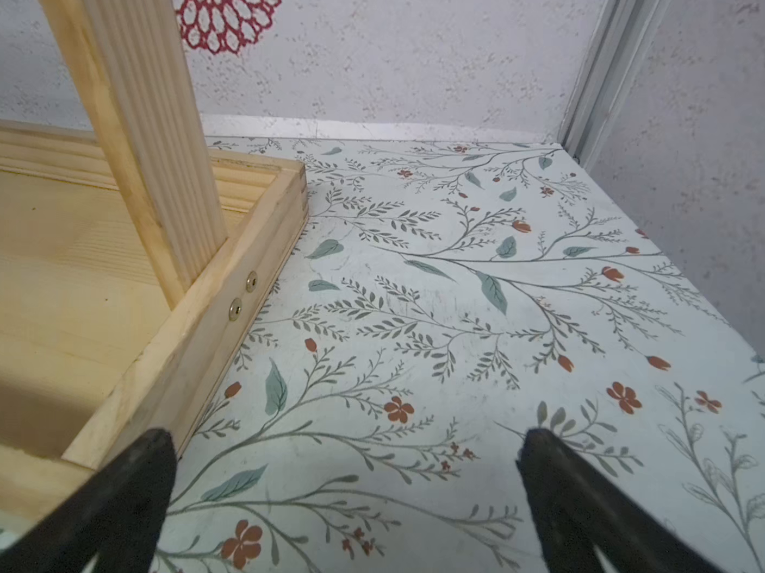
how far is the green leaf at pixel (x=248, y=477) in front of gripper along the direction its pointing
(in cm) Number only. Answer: 4.5
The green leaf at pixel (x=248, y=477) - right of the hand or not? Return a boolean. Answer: False
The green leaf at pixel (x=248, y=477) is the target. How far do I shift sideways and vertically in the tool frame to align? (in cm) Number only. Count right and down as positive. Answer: -4.8, 8.2
